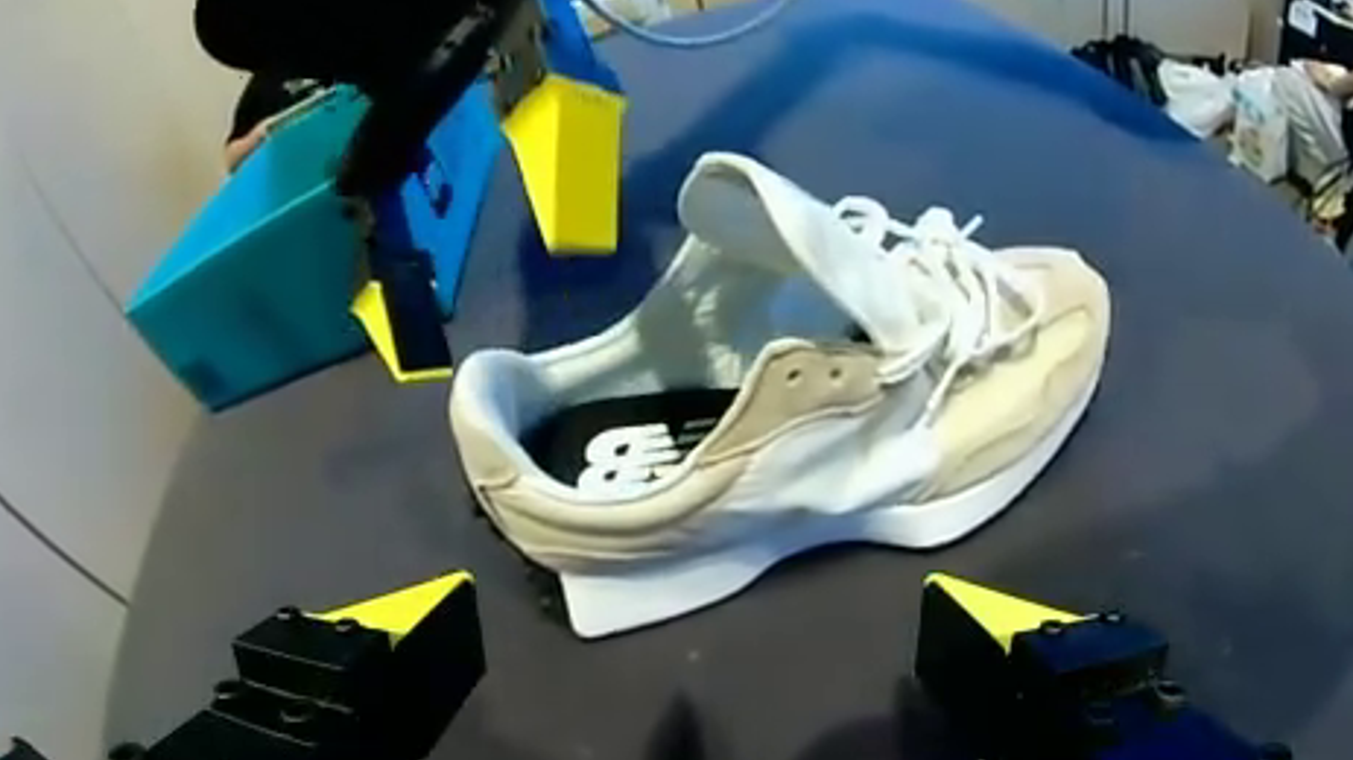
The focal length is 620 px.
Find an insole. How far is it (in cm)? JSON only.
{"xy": [609, 445], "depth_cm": 24.3}
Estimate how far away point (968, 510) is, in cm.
22.1
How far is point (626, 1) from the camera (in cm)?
157.2
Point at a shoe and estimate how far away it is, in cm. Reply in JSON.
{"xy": [843, 372], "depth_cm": 18.5}
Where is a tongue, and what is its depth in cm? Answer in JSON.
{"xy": [810, 247], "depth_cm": 16.7}
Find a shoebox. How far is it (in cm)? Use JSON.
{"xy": [246, 305], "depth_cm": 39.6}
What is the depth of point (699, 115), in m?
0.586
